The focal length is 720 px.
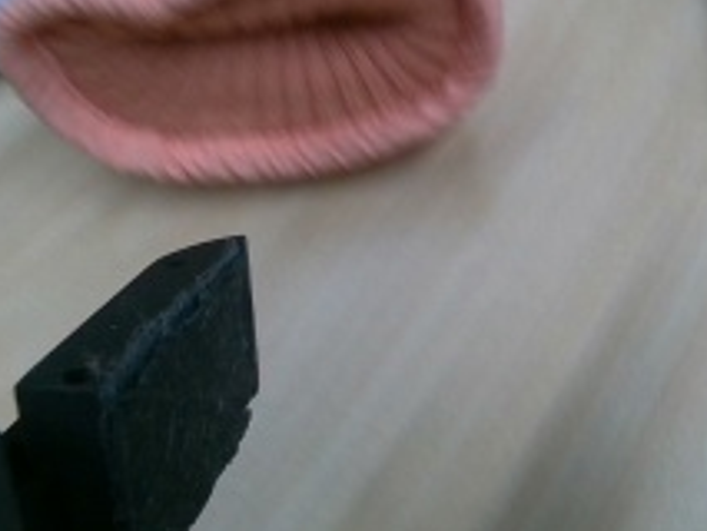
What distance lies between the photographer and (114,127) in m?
0.16

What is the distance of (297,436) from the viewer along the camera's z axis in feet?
0.47

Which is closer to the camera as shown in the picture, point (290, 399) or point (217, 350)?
point (217, 350)

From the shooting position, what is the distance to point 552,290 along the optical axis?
0.495ft

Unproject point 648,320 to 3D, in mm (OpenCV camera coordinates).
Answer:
(62, 12, 145)

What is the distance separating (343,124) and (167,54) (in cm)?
3.7

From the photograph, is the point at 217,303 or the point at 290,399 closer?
the point at 217,303

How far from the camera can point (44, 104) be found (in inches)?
5.95

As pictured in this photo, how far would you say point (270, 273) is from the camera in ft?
0.53

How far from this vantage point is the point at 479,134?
0.561ft

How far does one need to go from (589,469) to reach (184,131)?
0.352 feet

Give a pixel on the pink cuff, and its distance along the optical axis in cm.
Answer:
(267,48), 14.8 cm

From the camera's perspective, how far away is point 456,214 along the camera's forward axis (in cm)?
16.2

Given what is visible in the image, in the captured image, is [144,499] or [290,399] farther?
[290,399]

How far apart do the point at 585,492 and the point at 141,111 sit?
0.12 metres

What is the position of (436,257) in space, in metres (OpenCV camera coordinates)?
(0.019, -0.002, 0.158)

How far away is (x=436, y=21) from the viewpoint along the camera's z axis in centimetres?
14.4

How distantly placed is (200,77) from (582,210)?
0.09 metres
